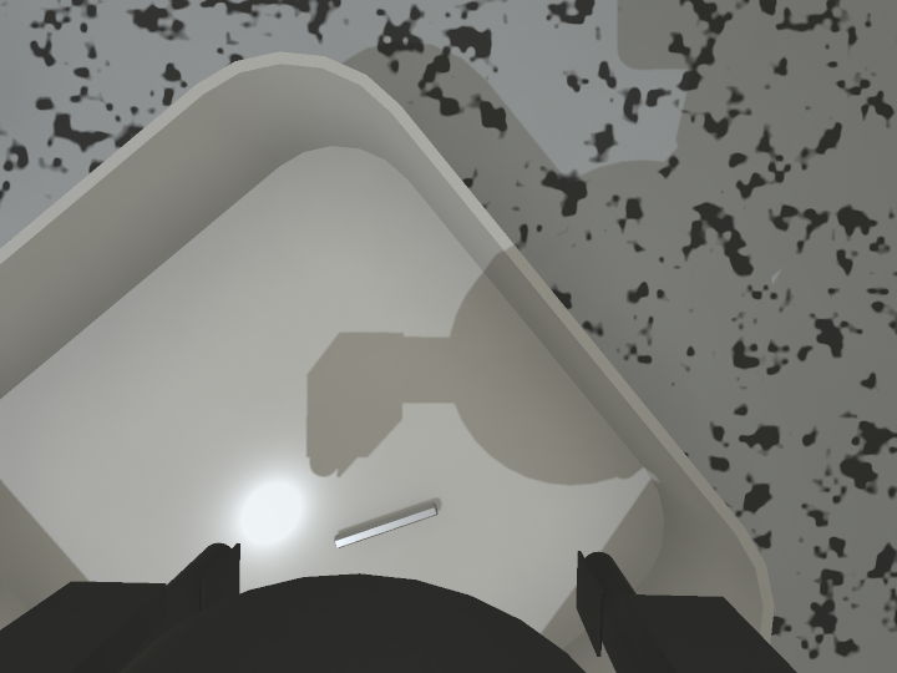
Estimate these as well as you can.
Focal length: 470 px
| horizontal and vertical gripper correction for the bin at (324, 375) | 0.033 m to the left, then 0.047 m up |
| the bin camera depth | 0.165 m |
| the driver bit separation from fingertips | 0.041 m |
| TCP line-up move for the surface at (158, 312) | 0.090 m to the left, then 0.069 m up |
